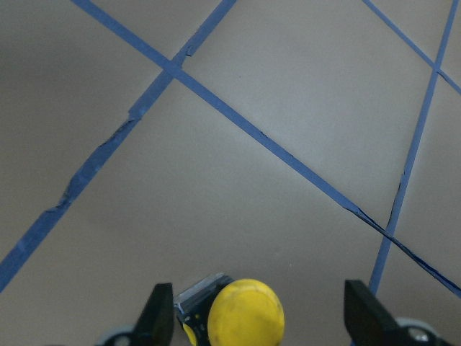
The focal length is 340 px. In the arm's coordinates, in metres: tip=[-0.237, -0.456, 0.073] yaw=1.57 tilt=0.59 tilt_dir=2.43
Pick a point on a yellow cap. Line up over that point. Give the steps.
Yellow cap: at (245, 317)
Where the gripper would land: (234, 293)
Error right in the picture ≈ 0.004 m
Error up in the picture ≈ -0.012 m
Picture right, in the arm's axes = (cos(yaw), sin(yaw)) = (cos(1.57), sin(1.57)) = (0.001, 1.000)
Picture up, in the arm's axes = (-sin(yaw), cos(yaw)) = (-1.000, 0.001)
Move = error right · picture right + error up · picture up = 0.004 · (0.001, 1.000) + (-0.012) · (-1.000, 0.001) = (0.012, 0.004) m
New position = tip + move = (-0.237, -0.456) + (0.012, 0.004) = (-0.225, -0.452) m
Length of the move = √(0.012² + 0.004²) = 0.013 m
Already lined up (within 0.02 m)? 0.013 < 0.02, so yes
